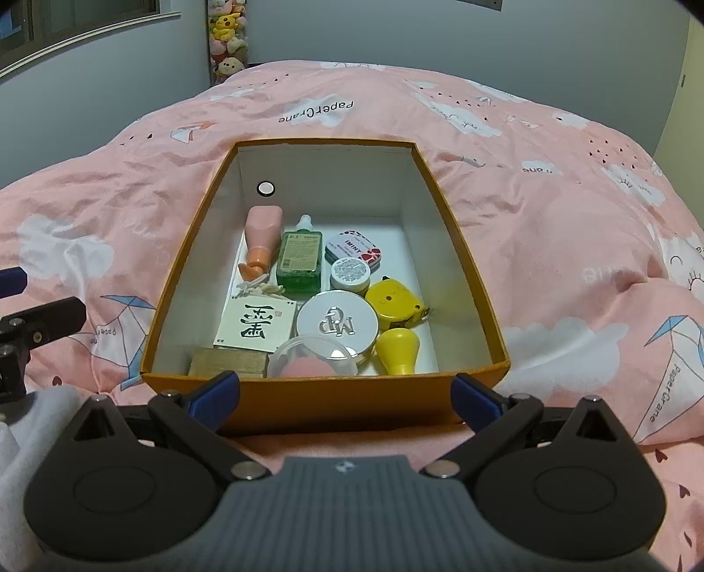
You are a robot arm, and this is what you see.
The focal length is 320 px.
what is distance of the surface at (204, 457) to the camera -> 2.2 in.
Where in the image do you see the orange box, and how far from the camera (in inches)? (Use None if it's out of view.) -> (325, 406), 7.5 in
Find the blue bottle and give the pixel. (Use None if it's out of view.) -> None
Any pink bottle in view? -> yes
